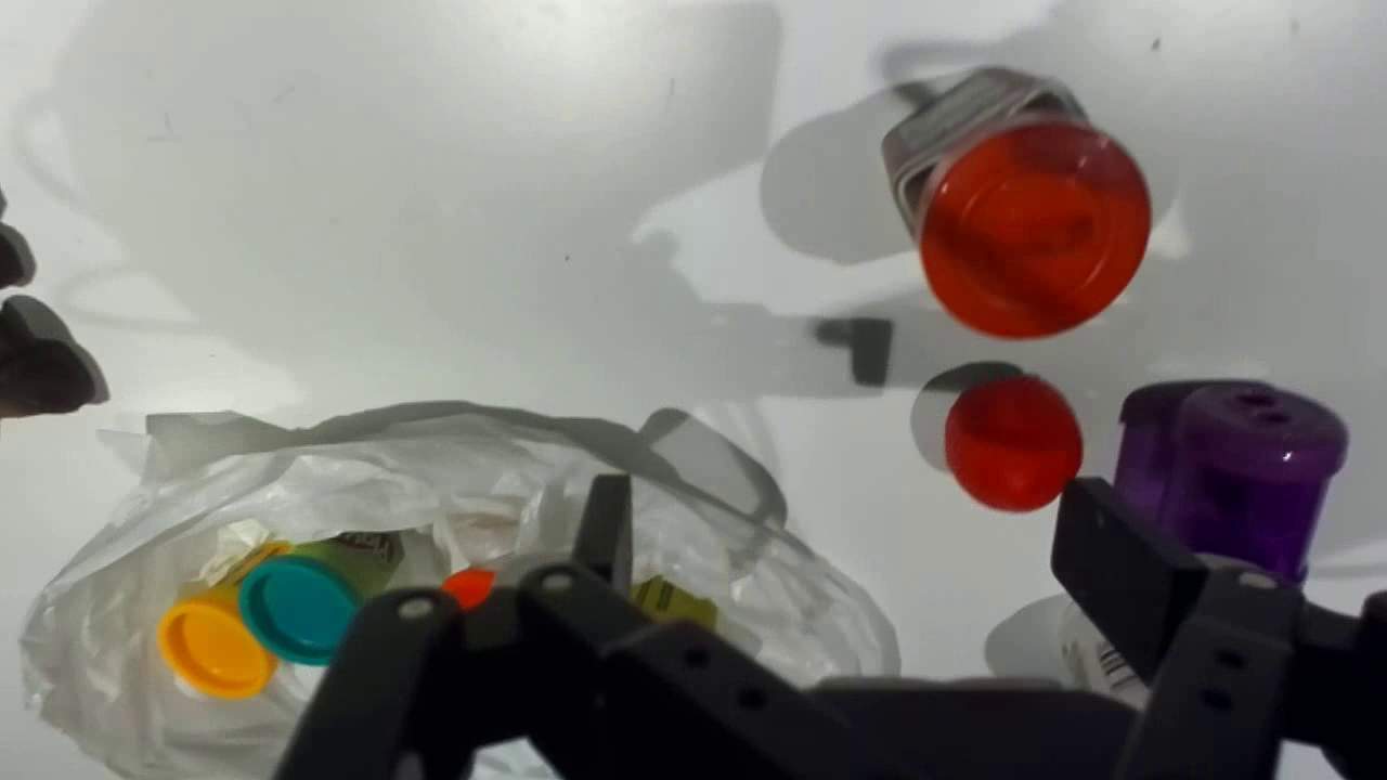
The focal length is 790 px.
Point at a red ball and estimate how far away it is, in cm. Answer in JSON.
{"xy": [1013, 440], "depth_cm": 25.4}
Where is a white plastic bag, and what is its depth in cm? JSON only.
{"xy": [469, 480], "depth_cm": 28.8}
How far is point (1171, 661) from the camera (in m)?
0.091
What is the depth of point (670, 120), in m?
0.265
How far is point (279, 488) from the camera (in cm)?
30.5
